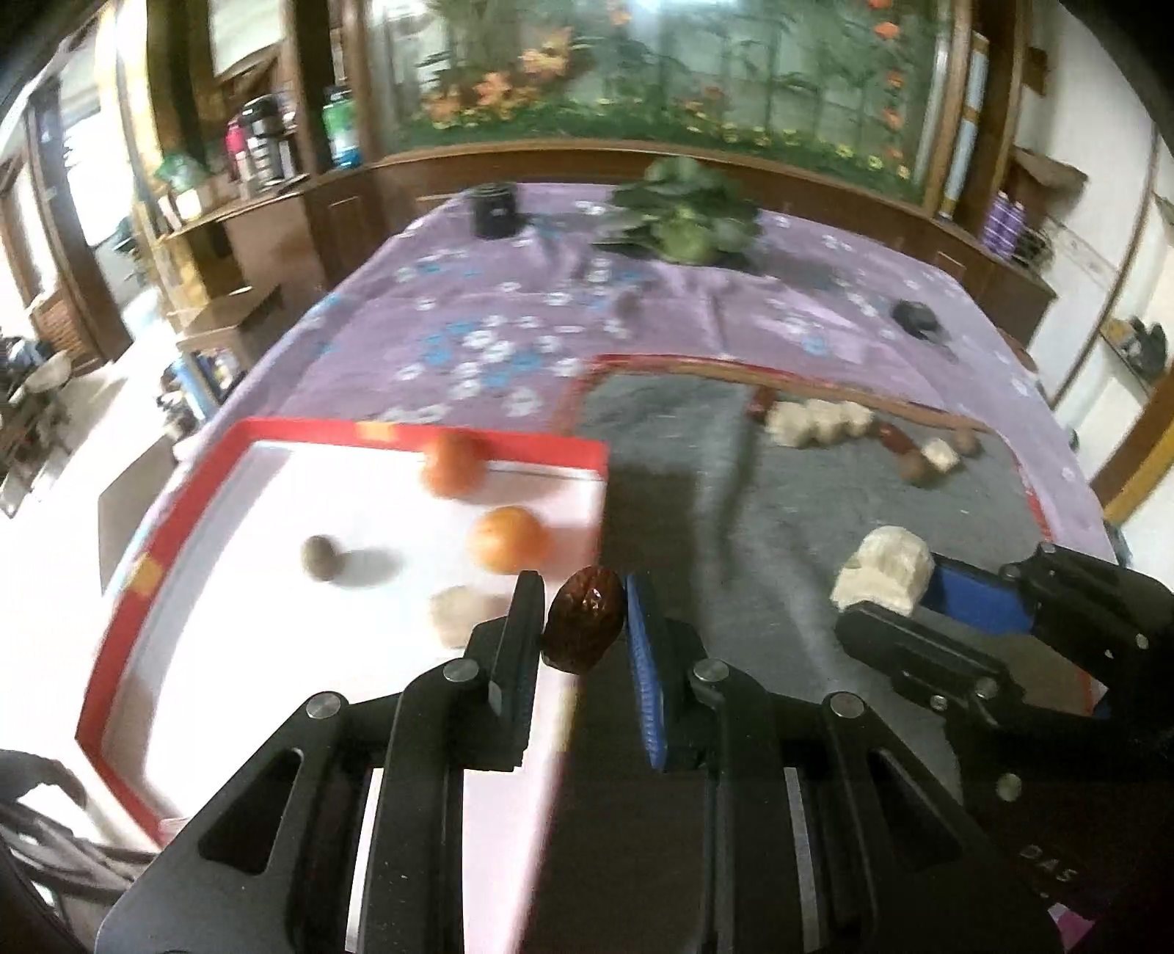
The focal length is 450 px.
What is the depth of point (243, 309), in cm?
102.6
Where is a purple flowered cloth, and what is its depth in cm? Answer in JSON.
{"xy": [514, 323], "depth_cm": 36.0}
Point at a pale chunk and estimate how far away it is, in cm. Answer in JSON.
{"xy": [463, 613], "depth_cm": 17.7}
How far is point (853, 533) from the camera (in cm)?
22.9
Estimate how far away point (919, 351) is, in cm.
36.5
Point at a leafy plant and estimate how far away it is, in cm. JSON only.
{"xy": [687, 213], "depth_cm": 38.8}
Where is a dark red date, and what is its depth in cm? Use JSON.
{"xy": [585, 618], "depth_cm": 11.1}
